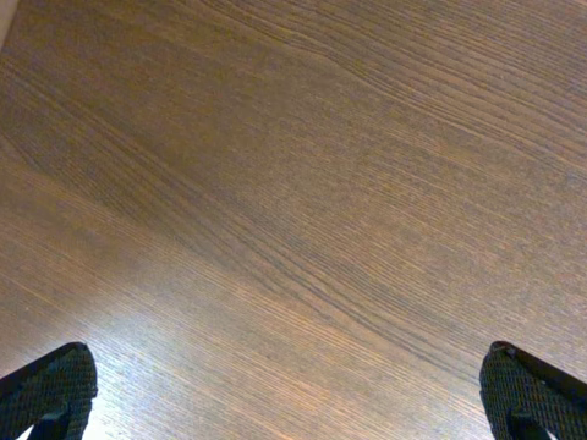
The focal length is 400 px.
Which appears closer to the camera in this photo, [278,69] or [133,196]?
[278,69]

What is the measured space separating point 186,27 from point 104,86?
0.273ft

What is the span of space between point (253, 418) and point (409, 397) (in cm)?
12.2

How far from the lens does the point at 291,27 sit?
300 mm

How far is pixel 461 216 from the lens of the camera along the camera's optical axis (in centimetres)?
28.6

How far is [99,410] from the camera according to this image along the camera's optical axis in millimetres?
336

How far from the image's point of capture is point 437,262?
0.29 metres

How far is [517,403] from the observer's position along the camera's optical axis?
0.08 metres

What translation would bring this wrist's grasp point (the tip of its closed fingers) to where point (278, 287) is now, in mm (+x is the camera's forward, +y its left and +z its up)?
(213, 11, -19)

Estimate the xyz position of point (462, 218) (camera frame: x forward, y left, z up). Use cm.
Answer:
(28.6, -12.2, 0.1)

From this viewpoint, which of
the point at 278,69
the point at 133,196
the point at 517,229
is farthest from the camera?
the point at 133,196

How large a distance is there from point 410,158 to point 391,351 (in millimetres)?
144

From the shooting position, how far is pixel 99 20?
1.061 feet

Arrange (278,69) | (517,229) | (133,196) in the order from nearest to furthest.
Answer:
1. (517,229)
2. (278,69)
3. (133,196)

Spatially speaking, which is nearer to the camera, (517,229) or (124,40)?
(517,229)

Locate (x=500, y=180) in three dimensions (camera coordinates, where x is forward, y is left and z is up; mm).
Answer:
(281, -147, 28)

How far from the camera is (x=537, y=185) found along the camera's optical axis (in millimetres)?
277

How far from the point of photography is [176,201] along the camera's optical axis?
318 mm

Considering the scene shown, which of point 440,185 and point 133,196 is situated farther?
point 133,196

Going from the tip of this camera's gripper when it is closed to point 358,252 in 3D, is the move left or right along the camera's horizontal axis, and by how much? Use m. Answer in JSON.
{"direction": "right", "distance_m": 0.050}

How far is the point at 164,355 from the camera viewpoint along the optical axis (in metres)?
0.32

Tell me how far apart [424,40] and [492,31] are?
4.6 cm

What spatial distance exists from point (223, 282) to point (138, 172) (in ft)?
0.37

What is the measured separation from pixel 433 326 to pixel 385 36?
21.6 cm

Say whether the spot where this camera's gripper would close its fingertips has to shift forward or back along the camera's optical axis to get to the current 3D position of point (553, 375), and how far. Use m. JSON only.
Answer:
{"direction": "back", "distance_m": 0.022}

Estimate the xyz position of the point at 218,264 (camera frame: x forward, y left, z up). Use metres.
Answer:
(0.315, 0.059, -0.035)

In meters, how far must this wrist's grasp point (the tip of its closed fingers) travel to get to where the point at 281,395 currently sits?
0.24
